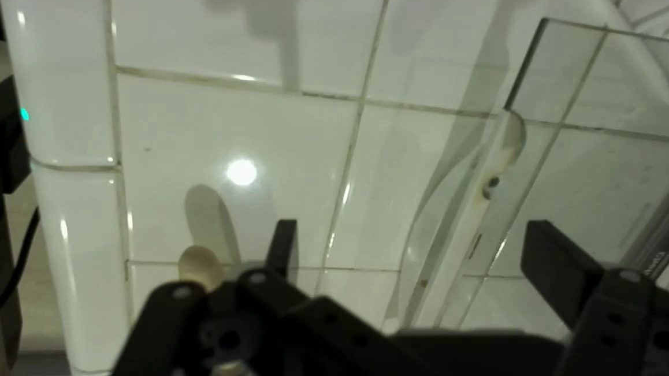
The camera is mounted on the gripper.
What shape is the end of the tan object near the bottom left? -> Its visible end is rounded.
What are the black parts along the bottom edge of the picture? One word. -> Gripper
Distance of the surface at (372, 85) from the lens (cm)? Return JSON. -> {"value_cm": 20.2}
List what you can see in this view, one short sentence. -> I can see white tiles, a clear panel on the right, a pale rounded object at the lower left, a dark cable at the left edge, and the black gripper.
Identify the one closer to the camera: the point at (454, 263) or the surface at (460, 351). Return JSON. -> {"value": "surface at (460, 351)"}
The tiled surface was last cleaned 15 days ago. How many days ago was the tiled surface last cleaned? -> It was last cleaned 15 days ago.
